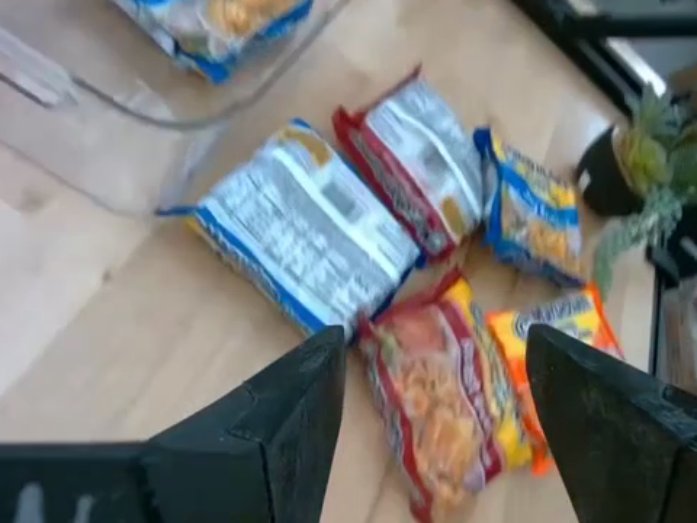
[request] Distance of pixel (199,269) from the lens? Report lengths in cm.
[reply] Estimated at 27.5 centimetres.
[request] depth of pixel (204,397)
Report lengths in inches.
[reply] Around 9.9 inches.
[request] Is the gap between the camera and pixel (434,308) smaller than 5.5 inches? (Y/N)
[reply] N
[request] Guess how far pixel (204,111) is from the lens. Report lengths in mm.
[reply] Roughly 314 millimetres from the viewpoint.
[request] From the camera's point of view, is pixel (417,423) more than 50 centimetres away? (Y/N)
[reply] N
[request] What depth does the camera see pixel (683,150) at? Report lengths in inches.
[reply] Looks like 16.9 inches.
